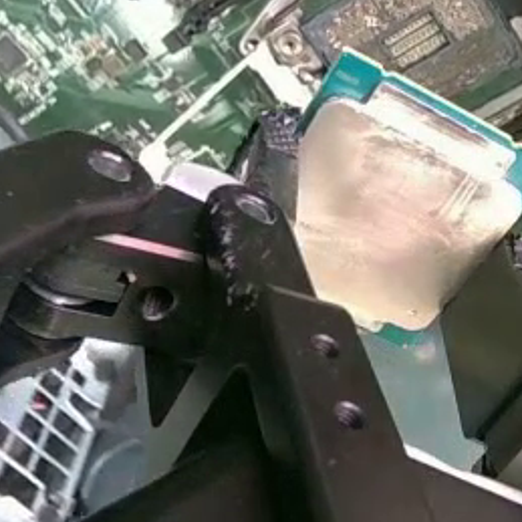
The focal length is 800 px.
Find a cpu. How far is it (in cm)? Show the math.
Location: (402, 222)
Edges: (297, 152), (483, 257)
Apparent span = √((483 − 297)² + (257 − 152)²) = 214 px
Actual span ≈ 4.1 cm
Distance = focal length × actual span / apparent span = 800 × 4.1 / 214 = 15.3 cm
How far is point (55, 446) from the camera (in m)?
0.331
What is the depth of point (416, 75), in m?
0.274
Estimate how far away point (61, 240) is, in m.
0.091
